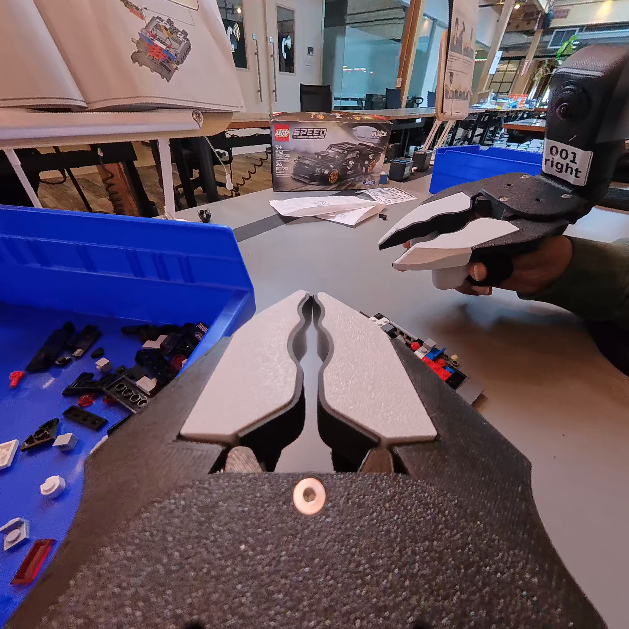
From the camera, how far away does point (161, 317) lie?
25.9 centimetres

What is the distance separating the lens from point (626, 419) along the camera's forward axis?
199mm

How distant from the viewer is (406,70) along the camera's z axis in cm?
435.1

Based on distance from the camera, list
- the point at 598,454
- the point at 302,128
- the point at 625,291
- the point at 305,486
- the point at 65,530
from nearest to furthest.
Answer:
the point at 305,486, the point at 65,530, the point at 598,454, the point at 625,291, the point at 302,128

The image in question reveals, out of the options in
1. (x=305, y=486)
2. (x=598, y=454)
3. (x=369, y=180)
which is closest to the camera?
(x=305, y=486)

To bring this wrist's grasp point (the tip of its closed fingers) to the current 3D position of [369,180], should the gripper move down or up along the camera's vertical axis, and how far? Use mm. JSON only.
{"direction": "up", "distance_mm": 322}

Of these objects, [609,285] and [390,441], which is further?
[609,285]

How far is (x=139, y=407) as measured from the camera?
0.613 feet

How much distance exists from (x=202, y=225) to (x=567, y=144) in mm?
276

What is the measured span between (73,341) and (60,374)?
35 millimetres

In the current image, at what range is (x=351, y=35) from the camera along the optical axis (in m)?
4.880

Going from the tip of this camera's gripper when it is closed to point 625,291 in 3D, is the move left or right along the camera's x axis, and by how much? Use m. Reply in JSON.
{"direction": "right", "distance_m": 0.272}

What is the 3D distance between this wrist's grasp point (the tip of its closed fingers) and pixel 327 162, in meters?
0.573

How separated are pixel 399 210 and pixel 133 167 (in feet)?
5.588

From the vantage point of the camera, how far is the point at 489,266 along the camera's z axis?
20.8cm

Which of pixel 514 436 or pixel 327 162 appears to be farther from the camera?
pixel 327 162

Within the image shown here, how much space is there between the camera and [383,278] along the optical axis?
0.346 metres

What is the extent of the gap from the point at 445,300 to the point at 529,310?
0.305ft

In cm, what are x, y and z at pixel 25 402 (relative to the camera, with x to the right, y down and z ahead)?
(-21.0, 6.4, 19.2)

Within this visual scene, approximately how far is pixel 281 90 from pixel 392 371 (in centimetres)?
624.3

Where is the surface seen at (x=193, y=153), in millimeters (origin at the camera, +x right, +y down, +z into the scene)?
(-798, -1059, 1735)

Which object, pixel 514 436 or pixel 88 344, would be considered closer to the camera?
pixel 514 436

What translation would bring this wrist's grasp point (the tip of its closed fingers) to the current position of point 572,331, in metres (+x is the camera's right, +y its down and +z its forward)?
(0.271, 0.027, 0.133)

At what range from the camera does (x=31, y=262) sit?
9.57 inches

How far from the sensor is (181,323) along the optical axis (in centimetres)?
26.0

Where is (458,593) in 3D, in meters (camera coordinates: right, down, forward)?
(0.021, 0.041, 0.039)

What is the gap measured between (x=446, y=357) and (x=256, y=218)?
1.354 feet
